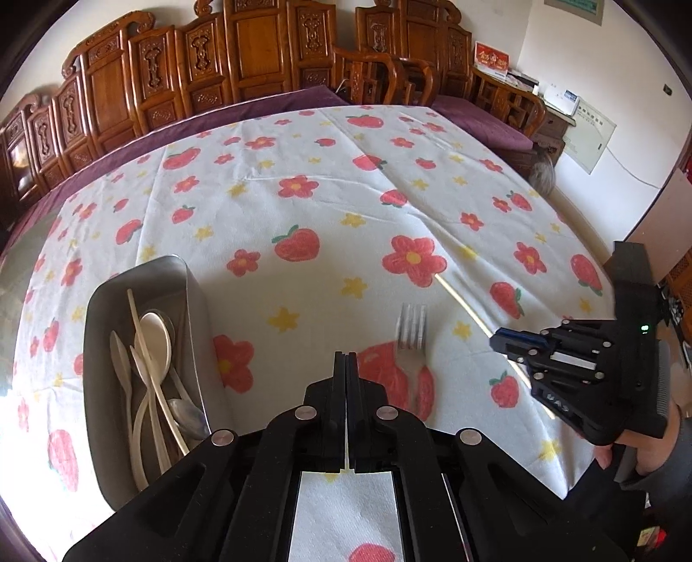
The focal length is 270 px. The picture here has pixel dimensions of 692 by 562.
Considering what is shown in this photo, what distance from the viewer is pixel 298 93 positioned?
2.843 ft

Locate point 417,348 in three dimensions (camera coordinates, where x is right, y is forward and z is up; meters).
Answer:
(0.063, 0.223, -0.048)

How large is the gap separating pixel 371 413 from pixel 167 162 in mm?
544

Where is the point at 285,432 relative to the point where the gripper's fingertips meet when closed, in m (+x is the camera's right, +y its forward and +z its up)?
(-0.017, -0.061, -0.006)

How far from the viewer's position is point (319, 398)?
3.63 inches

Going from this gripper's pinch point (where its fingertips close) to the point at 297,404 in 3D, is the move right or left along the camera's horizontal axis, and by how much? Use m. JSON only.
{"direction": "left", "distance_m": 0.037}

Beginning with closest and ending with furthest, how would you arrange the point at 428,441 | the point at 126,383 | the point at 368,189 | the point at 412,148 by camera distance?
1. the point at 428,441
2. the point at 126,383
3. the point at 368,189
4. the point at 412,148

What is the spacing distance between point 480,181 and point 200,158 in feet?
1.619

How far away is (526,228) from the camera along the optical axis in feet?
1.085

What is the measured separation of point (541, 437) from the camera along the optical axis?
0.176 meters

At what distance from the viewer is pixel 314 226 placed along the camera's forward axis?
293mm

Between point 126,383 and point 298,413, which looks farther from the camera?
point 126,383

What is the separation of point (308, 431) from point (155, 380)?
16.5 centimetres

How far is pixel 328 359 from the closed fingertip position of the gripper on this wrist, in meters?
0.087

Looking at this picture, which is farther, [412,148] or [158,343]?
[412,148]

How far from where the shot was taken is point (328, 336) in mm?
225

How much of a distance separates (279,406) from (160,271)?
6.34 inches

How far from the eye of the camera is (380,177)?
1.164ft

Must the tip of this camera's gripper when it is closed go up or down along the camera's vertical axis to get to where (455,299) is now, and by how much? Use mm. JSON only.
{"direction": "up", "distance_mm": 29}

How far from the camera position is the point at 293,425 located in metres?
0.073

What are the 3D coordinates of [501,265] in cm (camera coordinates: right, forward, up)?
(19.0, 28.3, 3.5)

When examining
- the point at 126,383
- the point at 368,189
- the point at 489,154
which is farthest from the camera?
the point at 489,154

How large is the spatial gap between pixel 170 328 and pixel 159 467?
128mm

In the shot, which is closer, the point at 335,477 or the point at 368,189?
the point at 335,477

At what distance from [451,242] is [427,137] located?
309 millimetres

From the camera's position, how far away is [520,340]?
0.624ft

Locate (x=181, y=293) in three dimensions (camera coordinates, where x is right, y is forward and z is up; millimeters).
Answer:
(-167, 232, 0)
